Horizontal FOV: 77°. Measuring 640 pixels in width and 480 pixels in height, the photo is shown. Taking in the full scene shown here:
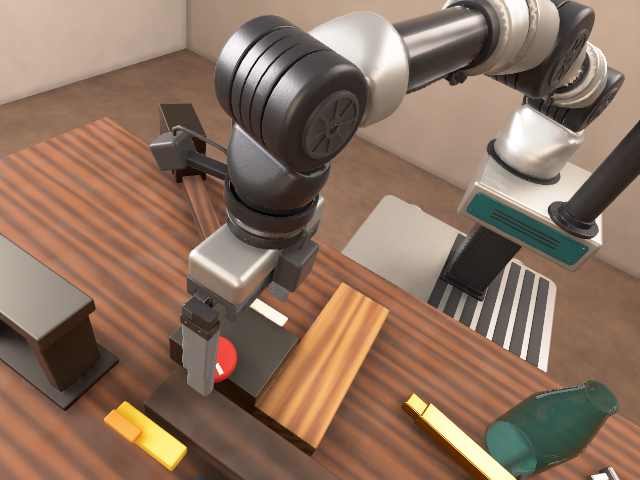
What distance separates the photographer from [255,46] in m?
0.220

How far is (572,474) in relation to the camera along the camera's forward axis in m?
0.504

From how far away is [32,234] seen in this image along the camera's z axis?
558mm

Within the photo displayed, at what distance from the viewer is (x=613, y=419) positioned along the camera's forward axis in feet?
1.886

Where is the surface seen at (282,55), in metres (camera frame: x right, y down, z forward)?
(-0.020, -0.097, 0.213)

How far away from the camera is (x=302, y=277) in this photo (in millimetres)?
330

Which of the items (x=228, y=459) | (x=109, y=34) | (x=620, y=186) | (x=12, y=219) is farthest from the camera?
(x=109, y=34)

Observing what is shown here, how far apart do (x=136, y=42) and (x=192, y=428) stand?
8.603ft

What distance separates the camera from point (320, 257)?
2.154 ft

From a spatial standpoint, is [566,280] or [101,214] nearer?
[101,214]

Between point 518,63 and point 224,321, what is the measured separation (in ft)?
1.339

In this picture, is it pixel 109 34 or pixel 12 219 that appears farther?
pixel 109 34

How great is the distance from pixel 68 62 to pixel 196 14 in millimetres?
883

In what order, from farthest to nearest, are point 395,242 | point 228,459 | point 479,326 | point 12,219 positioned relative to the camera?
point 395,242 → point 479,326 → point 12,219 → point 228,459

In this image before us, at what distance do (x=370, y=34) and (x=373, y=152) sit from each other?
223.5 cm

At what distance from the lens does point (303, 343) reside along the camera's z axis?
50.7 centimetres

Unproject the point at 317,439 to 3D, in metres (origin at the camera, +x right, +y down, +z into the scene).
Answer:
(-0.003, 0.213, 0.432)

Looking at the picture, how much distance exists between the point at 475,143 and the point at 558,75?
1874 mm

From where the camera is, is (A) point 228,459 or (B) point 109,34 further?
(B) point 109,34

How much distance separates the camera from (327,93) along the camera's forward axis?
213mm

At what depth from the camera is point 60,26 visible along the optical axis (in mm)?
1978

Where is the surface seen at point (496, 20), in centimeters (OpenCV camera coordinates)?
(14.2, -17.6, 32.5)

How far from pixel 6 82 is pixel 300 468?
230.0cm
